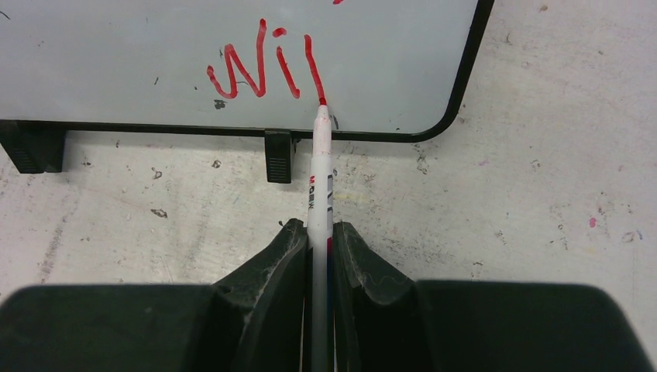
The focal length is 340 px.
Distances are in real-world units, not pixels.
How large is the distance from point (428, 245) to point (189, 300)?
17.7 centimetres

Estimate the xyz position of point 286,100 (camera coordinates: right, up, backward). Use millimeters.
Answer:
(-19, 41, -160)

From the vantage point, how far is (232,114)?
0.169m

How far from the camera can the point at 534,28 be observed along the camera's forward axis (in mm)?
202

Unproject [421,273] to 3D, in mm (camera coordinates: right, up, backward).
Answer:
(54, -50, -190)

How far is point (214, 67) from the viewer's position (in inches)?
5.95

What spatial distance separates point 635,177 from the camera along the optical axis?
19.0 centimetres

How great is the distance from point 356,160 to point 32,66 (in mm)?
167

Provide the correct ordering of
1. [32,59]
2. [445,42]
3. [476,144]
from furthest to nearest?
[476,144], [32,59], [445,42]

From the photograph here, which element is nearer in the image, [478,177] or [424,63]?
[424,63]

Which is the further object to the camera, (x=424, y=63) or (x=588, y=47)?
(x=588, y=47)

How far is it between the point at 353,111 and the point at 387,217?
0.066 m

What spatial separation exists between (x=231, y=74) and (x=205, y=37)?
0.018 meters

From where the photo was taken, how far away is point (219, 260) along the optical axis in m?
0.196

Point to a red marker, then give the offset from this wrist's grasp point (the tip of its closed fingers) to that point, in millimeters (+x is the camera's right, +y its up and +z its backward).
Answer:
[319,167], offset (0, 26, 9)

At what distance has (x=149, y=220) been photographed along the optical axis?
20.0 centimetres

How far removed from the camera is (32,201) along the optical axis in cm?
20.5

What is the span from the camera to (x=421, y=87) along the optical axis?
149mm
